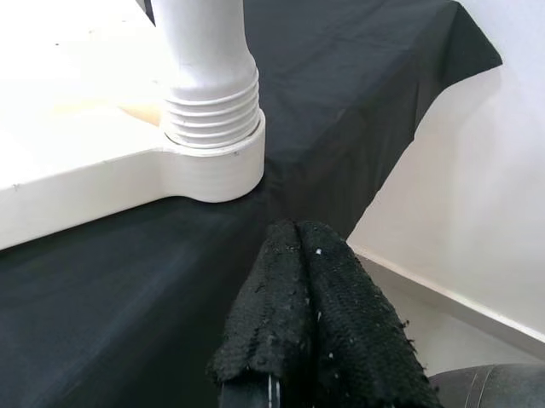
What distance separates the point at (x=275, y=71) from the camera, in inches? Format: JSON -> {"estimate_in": 13.5}
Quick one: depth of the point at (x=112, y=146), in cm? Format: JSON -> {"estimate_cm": 19.9}
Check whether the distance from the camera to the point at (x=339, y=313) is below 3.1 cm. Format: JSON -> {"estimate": false}
